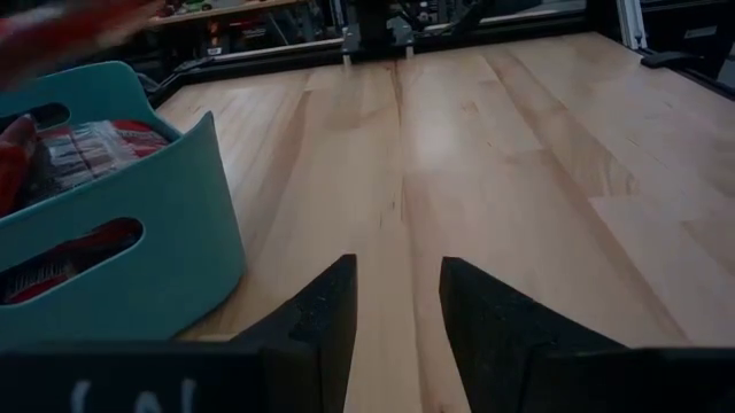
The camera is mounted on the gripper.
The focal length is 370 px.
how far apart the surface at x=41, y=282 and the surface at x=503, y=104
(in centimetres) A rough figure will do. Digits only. 44
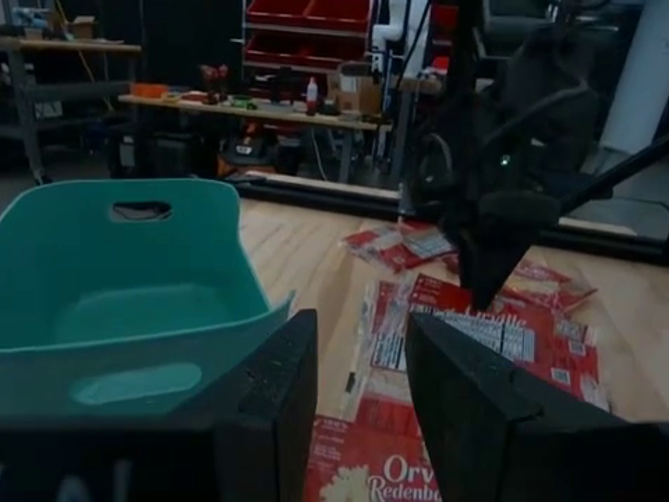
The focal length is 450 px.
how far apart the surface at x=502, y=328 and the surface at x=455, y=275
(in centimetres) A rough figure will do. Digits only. 14
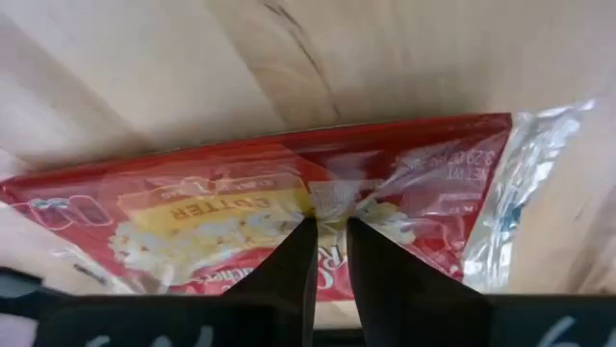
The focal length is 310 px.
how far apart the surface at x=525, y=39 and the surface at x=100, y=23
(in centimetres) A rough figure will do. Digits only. 9
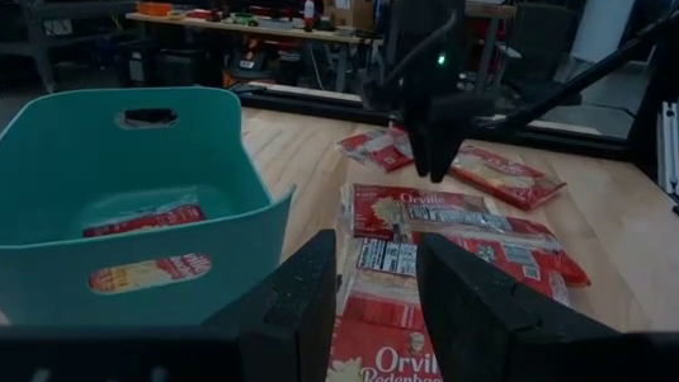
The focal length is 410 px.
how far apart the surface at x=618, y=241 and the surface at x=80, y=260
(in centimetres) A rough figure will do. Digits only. 51
